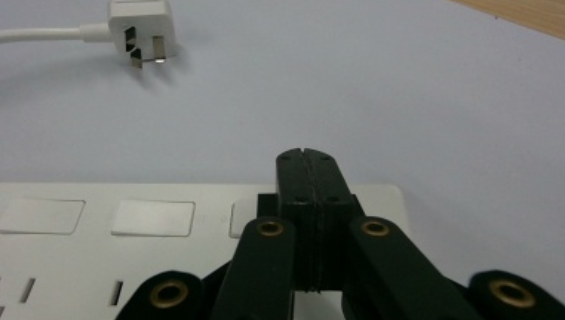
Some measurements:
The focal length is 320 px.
(1) Looking at this photo, what's the depth of the point at (86, 105) (centimetres)?
Solution: The camera is 18.4 centimeters from the point at (86, 105).
(2) Not the pixel distance, the real one: how far is the point at (285, 39) from the point at (458, 5) (centimetres)?
Solution: Roughly 12.7 centimeters.
(3) What's the depth to the plug (centimetres)?
Solution: Close to 18.1 centimeters.
(4) Find a power strip. Give the pixel, then the depth in centimetres.
Solution: (95, 261), 10.9 centimeters
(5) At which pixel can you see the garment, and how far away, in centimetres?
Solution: This photo doesn't show any garment.
